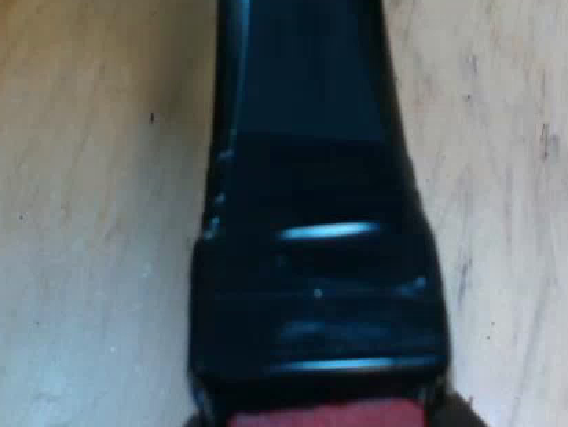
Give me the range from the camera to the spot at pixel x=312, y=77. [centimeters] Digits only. 10.3
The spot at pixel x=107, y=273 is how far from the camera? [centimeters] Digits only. 26.0
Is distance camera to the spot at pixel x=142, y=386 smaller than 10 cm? No
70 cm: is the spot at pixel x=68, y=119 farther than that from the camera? No
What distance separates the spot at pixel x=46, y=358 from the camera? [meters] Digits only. 0.250
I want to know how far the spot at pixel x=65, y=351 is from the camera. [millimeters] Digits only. 250
